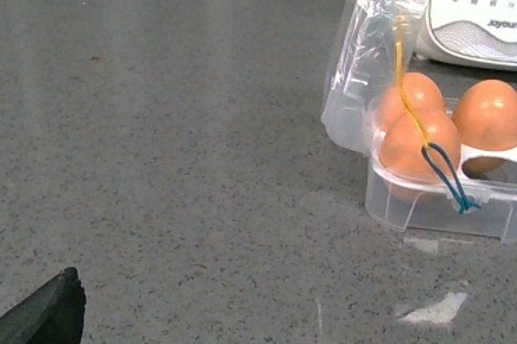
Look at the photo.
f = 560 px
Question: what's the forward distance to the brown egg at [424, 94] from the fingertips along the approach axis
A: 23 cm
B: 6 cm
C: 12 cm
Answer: A

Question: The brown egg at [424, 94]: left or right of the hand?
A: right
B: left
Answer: A

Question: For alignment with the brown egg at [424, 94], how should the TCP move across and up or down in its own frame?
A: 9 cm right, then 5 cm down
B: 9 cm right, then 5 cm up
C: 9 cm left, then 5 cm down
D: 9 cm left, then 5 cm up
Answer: A

